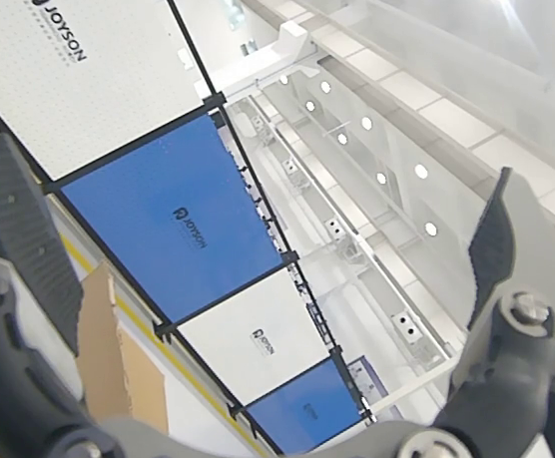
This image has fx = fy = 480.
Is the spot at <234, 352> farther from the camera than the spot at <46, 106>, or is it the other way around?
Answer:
spot at <234, 352>
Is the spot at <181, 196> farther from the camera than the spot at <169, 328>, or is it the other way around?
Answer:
spot at <169, 328>
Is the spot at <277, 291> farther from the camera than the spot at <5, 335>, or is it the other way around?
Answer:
spot at <277, 291>
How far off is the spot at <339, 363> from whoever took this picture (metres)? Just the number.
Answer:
4.67
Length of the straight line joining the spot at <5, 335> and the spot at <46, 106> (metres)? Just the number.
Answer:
2.55
